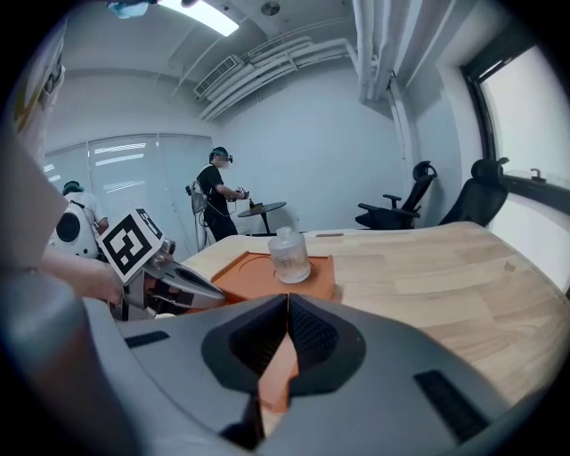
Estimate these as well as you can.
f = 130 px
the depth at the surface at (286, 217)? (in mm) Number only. 2433
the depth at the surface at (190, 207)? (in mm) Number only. 1993
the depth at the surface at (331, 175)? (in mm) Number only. 1861
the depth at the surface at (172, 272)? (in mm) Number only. 147
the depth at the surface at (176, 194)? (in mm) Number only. 1786
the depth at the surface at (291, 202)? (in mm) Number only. 2285
